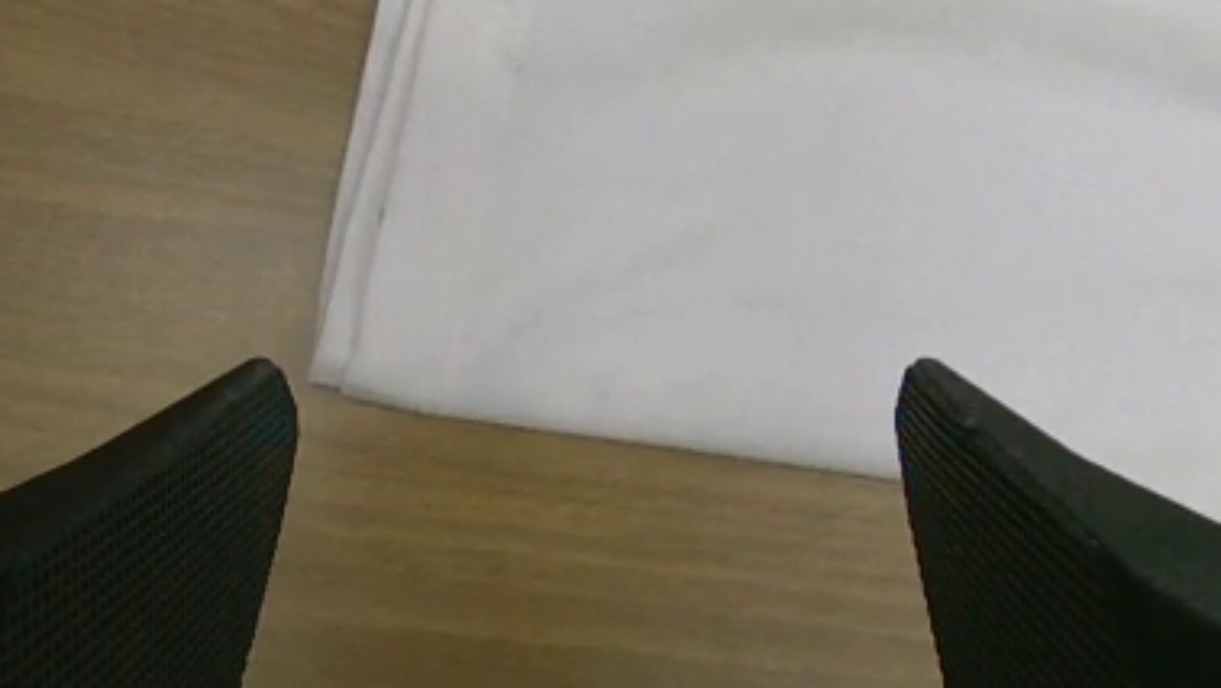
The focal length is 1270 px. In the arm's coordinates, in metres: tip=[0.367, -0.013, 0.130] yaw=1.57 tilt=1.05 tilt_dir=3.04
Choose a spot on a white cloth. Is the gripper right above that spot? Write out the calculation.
White cloth: at (679, 176)
Going straight down, the gripper lands at: (520, 414)
Gap right in the image ≈ 0.032 m
Gap up in the image ≈ 0.050 m
Image right, in the arm's axes = (cos(yaw), sin(yaw)) = (cos(1.57), sin(1.57)) = (0.001, 1.000)
Image up, in the arm's axes = (-sin(yaw), cos(yaw)) = (-1.000, 0.001)
Move = gap right × image right + gap up × image up = 0.032 × (0.001, 1.000) + 0.050 × (-1.000, 0.001) = (-0.050, 0.032) m
Goal = tip + move = (0.367, -0.013) + (-0.050, 0.032) = (0.317, 0.019) m
Distance to move = √((-0.050)² + 0.032²) = 0.059 m
Lined up (within 0.02 m)? 0.059 ≥ 0.02, so no
